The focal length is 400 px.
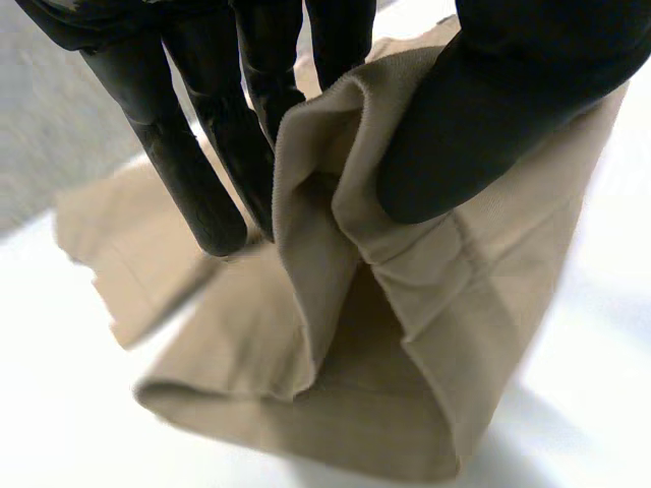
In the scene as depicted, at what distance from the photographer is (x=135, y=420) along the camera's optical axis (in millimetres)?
375

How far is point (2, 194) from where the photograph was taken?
0.63 metres

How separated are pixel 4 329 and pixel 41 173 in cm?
28.2

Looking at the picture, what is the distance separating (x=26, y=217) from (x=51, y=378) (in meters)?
0.36

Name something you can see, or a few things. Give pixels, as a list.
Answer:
- hem [407, 265]

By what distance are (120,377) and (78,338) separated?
8.7cm

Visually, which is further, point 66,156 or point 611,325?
point 66,156

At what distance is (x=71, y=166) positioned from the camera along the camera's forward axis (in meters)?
0.66

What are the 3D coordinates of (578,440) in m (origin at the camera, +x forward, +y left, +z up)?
(0.276, -0.176, -0.135)

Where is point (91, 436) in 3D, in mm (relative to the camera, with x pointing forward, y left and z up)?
(374, 223, -179)

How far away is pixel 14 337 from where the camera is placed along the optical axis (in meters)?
0.47

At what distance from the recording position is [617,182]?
41.5 centimetres

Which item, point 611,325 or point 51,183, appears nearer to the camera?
point 611,325

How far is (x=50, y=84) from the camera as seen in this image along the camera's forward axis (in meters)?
0.61

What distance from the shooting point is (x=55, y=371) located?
0.43m

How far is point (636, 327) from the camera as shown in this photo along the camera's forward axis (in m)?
0.32

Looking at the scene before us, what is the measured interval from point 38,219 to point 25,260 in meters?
0.11

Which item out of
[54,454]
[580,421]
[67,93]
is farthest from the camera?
[67,93]
